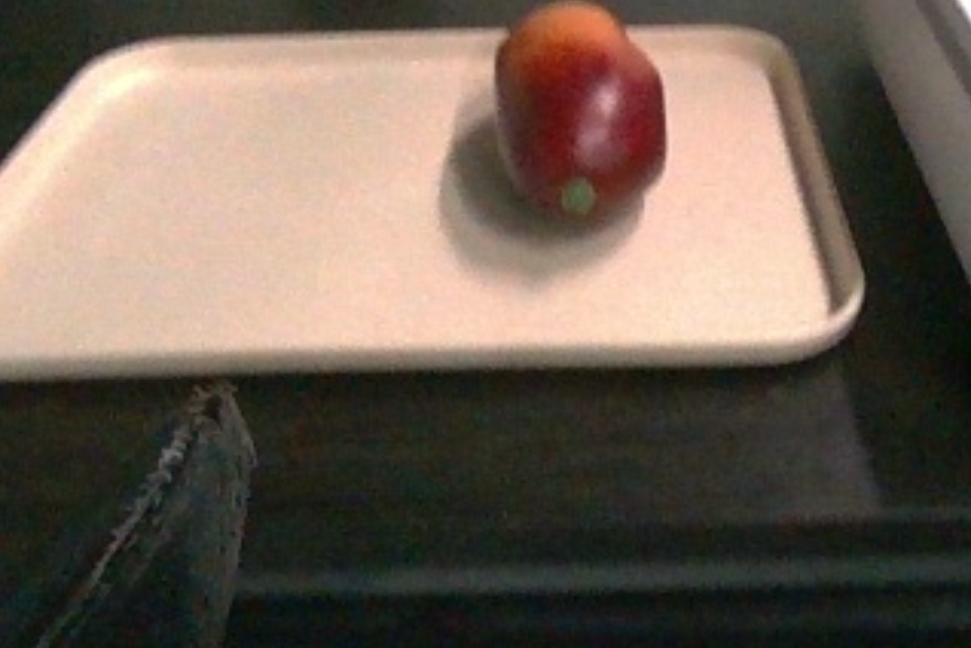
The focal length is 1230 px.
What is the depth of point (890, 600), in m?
0.32
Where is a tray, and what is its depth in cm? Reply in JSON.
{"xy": [178, 206], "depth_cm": 44.7}
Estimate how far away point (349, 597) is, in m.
0.31
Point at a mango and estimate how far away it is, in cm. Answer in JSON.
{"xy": [584, 117], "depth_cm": 40.2}
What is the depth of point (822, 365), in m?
0.36
